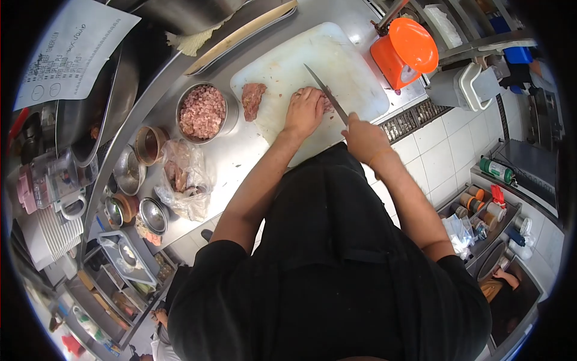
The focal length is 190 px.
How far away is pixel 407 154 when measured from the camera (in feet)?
4.27

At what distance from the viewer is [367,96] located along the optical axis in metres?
0.47

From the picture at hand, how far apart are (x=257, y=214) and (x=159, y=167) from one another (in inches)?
21.99

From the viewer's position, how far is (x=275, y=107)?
0.51 meters

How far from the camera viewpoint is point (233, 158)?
59.5 cm

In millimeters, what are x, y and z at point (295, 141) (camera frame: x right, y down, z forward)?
(20, -102, 446)

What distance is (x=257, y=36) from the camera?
0.44 metres

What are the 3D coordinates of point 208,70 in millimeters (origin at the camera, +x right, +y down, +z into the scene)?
(-260, -370, 489)

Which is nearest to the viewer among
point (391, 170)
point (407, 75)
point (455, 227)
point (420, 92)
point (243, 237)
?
point (391, 170)

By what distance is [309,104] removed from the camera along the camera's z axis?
42.6 cm

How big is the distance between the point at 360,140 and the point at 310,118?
154 millimetres

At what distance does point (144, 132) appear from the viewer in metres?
0.53

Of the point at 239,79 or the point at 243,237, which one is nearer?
the point at 243,237

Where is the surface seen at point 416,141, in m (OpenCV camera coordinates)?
(1.103, -0.352, 1.269)

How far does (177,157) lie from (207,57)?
0.34 metres

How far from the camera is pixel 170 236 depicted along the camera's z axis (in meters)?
0.74

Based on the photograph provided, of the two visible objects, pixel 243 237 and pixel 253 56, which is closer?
pixel 243 237

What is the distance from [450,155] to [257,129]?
1826mm

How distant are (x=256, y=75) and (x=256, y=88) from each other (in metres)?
0.06

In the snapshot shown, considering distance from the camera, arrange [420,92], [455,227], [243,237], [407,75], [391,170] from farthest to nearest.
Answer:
[455,227], [420,92], [407,75], [243,237], [391,170]

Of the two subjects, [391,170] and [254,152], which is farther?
[254,152]

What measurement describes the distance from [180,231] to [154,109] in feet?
1.80

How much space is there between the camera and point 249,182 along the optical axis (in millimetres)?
410
